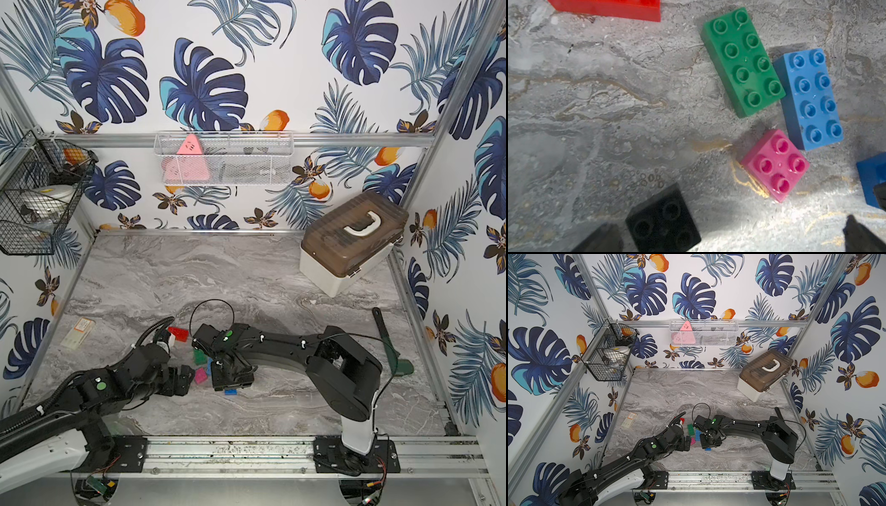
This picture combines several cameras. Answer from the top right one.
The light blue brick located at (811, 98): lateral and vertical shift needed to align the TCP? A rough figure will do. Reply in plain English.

2 in to the right and 1 in up in the end effector's frame.

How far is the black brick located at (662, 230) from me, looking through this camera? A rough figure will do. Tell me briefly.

About 5 in.

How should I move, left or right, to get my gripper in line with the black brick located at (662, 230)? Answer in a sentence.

That's left.

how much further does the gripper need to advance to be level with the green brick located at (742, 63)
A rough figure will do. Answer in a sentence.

The green brick located at (742, 63) is 4 in ahead.

